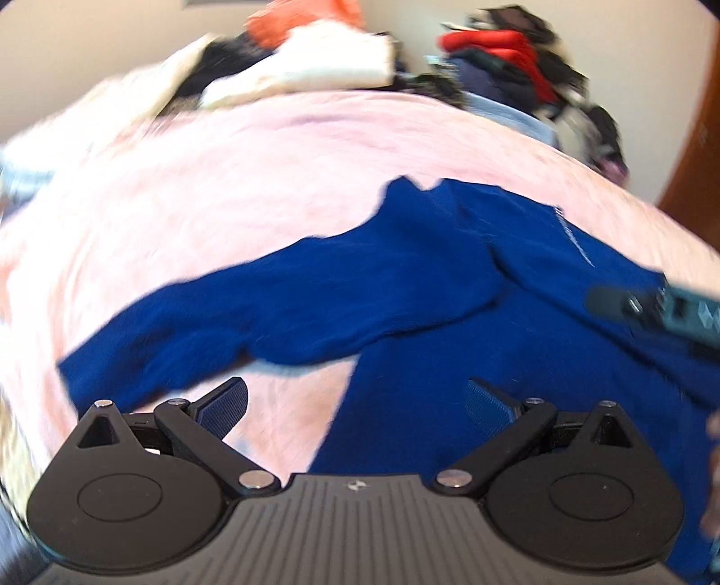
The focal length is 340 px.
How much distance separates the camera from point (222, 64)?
718mm

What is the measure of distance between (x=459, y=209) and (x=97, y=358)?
33.1 cm

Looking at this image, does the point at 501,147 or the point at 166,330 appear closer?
the point at 166,330

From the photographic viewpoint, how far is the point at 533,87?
1.33 metres

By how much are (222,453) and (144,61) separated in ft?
6.98

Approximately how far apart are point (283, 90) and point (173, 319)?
26.95 inches

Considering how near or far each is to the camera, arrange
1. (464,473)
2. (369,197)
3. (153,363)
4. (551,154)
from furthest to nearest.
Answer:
(551,154) > (369,197) > (153,363) > (464,473)

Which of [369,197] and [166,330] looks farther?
[369,197]

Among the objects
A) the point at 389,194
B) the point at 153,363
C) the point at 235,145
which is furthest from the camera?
the point at 235,145

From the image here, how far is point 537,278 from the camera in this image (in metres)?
0.27

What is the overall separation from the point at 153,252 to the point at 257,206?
0.11 metres

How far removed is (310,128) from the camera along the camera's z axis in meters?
0.47

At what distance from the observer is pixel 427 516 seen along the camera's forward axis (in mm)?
49

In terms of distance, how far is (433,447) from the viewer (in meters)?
0.16

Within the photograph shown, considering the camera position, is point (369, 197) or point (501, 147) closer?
point (369, 197)

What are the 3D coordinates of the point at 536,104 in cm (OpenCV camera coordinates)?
(97.2, -104.7, 140.7)

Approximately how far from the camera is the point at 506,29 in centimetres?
126.1

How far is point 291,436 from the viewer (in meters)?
0.17

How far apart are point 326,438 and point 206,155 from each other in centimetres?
38.6

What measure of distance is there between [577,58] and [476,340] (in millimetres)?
2413

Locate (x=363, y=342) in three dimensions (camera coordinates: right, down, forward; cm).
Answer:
(0.5, 2.7, 20.8)

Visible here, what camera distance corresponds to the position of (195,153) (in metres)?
0.38

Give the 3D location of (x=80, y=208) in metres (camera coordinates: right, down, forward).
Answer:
(-0.309, -0.102, 0.276)
